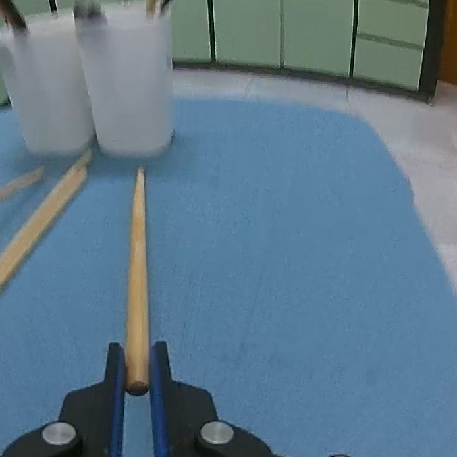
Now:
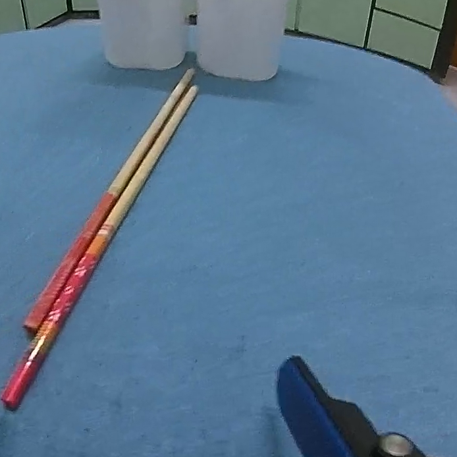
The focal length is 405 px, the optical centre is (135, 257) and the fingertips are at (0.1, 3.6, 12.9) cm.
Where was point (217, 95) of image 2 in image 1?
[104, 178]
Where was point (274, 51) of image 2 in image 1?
[165, 126]
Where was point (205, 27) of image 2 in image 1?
[98, 115]
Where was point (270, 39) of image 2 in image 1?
[159, 117]
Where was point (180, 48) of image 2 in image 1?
[87, 131]
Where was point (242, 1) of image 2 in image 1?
[126, 89]
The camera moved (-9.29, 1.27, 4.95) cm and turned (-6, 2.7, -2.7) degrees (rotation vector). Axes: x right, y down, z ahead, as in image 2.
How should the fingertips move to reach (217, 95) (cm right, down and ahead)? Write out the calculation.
In image 1: (104, 178)
Lens distortion: significant, but it mostly cancels in the depth
Without the rotation = (104, 178) rotated by (6, -2.7, 2.7) degrees = (89, 131)
Parallax in x = 89 - 217 = -128 px
Pixels from centre = 89 - 135 = -46 px
Depth = (focal length × move right - pixels from centre × move ahead) / parallax = (405 × (-9.29) - (-46) × 4.95) / (-128) = (-3762.45 - (-227.7)) / (-128) = -3534.75 / (-128) = 27.6 cm
Right of the camera ≈ 6.0 cm
Down from the camera ≈ -12.0 cm
Offset = (right, down, depth) - fingertips = (6.0, -12.0, 27.6) - (0.1, 3.6, 12.9) = (5.9, -15.6, 14.7) cm
Between the fingers? no
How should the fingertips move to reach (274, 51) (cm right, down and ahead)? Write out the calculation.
In image 1: (165, 126)
Lens distortion: too large to triangulate
Depth ≈ 26.6 cm
Right of the camera ≈ 10.5 cm
Down from the camera ≈ -15.7 cm
Offset = (right, down, depth) - fingertips = (10.5, -15.7, 26.6) - (0.1, 3.6, 12.9) = (10.4, -19.3, 13.7) cm
Between the fingers? no
